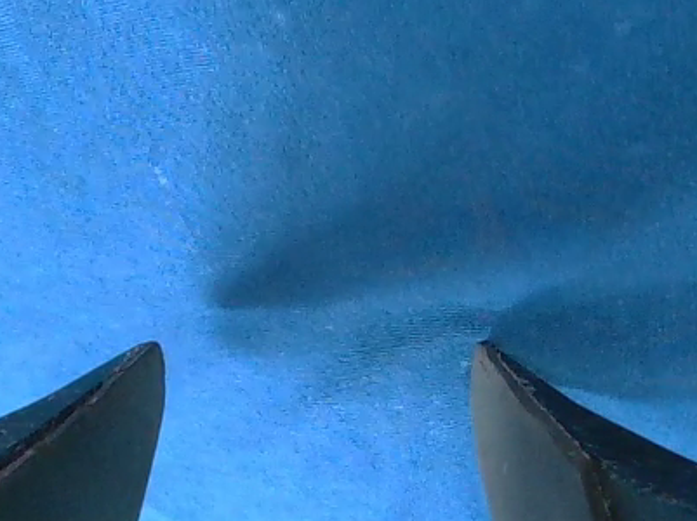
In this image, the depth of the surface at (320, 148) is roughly 12.6 centimeters.
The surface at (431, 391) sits 15.5 centimeters from the camera.
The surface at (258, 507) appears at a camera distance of 20.5 centimeters.
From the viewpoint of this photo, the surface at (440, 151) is 11.9 centimeters away.
